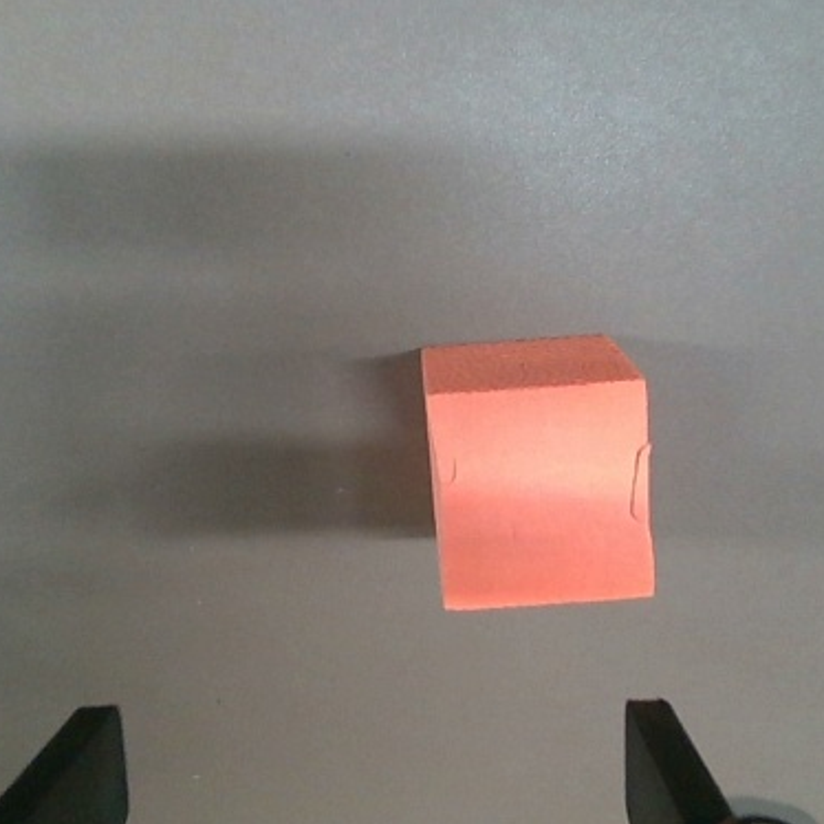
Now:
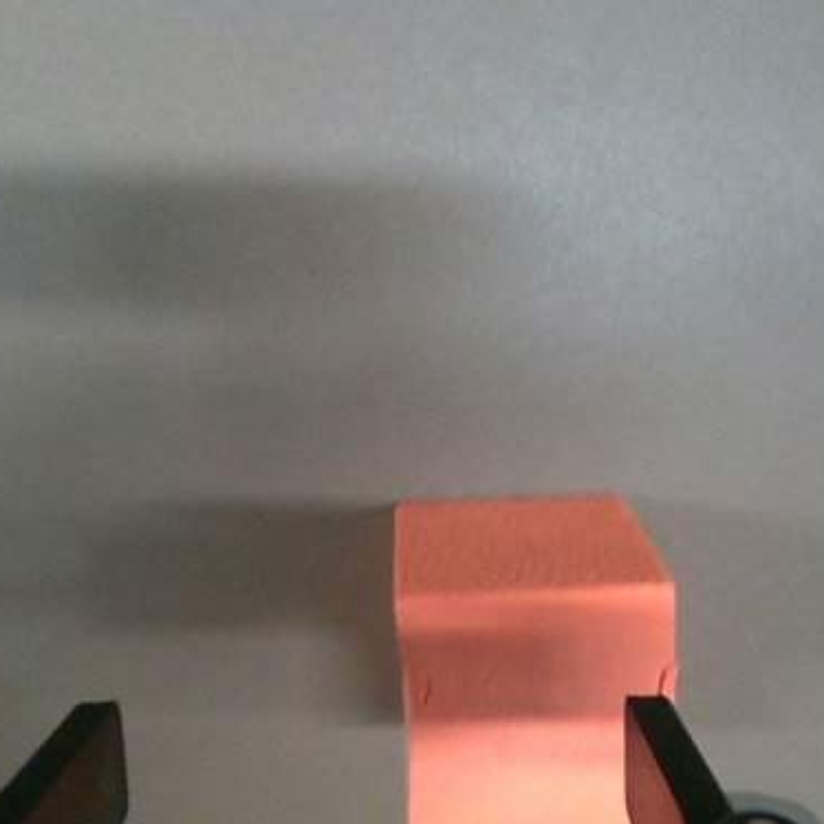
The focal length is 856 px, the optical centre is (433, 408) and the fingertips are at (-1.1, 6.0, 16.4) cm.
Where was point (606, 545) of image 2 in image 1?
[594, 361]
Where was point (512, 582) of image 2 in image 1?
[518, 385]
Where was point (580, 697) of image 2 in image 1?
[577, 473]
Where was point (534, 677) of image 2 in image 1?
[539, 459]
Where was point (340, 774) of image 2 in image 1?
[383, 579]
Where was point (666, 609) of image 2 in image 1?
[640, 399]
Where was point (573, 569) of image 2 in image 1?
[567, 376]
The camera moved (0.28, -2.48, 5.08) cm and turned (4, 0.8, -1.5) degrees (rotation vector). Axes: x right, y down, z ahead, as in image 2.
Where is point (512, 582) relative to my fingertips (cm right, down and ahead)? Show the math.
Match in image 1: (518, 385)
Lens distortion: small
With the camera's turn undone = (518, 385) rotated by (-4, -0.8, 1.5) degrees = (506, 447)
Parallax in y = 447 - 582 = -135 px
Pixels from centre = 447 - 408 = 39 px
Depth = (focal length × move down - pixels from centre × move ahead) / parallax = (856 × (-2.48) - 39 × 5.08) / (-135) = (-2122.88 - 198.12) / (-135) = -2321 / (-135) = 17.2 cm
Right of the camera = (x - centre x) × depth / focal length = (512 - 433) × 17.2 / 856 = 1.6 cm
Down from the camera = (y - centre y) × depth / focal length = (582 - 408) × 17.2 / 856 = 3.5 cm
Offset = (right, down, depth) - fingertips = (1.6, 3.5, 17.2) - (-1.1, 6.0, 16.4) = (2.7, -2.5, 0.8) cm
If I closed now, would that point be between the fingertips? no
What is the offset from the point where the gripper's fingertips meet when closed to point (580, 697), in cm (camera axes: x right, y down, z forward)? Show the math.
Match in image 1: (577, 473)
Lens distortion: small
With the camera's turn undone = (577, 473) rotated by (-4, -0.8, 1.5) degrees = (563, 537)
Parallax in y = 537 - 697 = -160 px
Pixels from centre = 537 - 408 = 129 px
Depth = (focal length × move down - pixels from centre × move ahead) / parallax = (856 × (-2.48) - 129 × 5.08) / (-160) = (-2122.88 - 655.32) / (-160) = -2778.2 / (-160) = 17.4 cm
Right of the camera = (x - centre x) × depth / focal length = (580 - 433) × 17.4 / 856 = 3.0 cm
Down from the camera = (y - centre y) × depth / focal length = (697 - 408) × 17.4 / 856 = 5.9 cm
Offset = (right, down, depth) - fingertips = (3.0, 5.9, 17.4) - (-1.1, 6.0, 16.4) = (4.1, -0.1, 1.0) cm
If I closed now, would that point be between the fingertips? maybe
